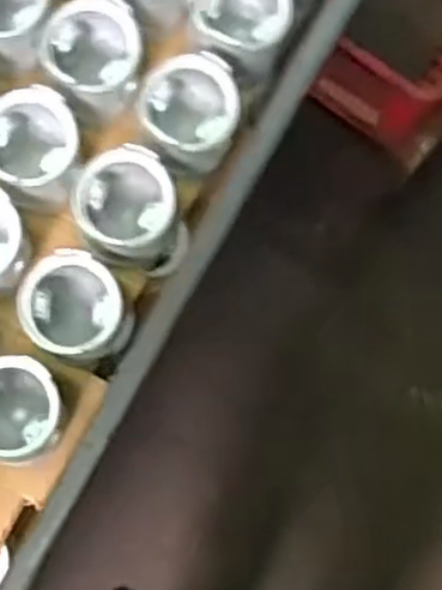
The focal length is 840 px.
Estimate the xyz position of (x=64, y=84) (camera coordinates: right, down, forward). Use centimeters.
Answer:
(-13.3, -17.6, 71.9)

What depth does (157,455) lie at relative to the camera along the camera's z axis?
4.013ft

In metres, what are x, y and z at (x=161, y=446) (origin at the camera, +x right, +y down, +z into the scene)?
(-0.089, 0.225, 1.226)

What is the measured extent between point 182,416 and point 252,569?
248mm

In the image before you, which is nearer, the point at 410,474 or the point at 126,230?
the point at 126,230

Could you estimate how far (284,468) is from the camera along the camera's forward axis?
125.5 centimetres

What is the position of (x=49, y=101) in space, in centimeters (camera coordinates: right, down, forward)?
(-14.6, -16.3, 72.3)

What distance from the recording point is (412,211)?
1367mm

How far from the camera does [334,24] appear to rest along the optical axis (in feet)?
2.260

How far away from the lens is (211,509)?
122.2cm

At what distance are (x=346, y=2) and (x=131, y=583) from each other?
33.27 inches

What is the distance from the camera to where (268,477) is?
1.245m

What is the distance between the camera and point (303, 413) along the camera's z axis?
1.295 m

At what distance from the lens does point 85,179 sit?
28.55 inches

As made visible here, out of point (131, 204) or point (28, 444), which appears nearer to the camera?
point (28, 444)

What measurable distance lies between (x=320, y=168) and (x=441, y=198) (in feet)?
0.636

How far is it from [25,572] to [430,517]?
0.864 meters

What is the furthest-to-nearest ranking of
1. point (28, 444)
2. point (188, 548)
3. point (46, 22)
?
1. point (188, 548)
2. point (46, 22)
3. point (28, 444)

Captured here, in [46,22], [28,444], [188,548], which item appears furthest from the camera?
[188,548]

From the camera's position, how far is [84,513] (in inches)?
47.10

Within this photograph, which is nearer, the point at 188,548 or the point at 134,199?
the point at 134,199

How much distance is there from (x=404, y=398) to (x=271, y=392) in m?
0.211

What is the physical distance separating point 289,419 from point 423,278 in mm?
313
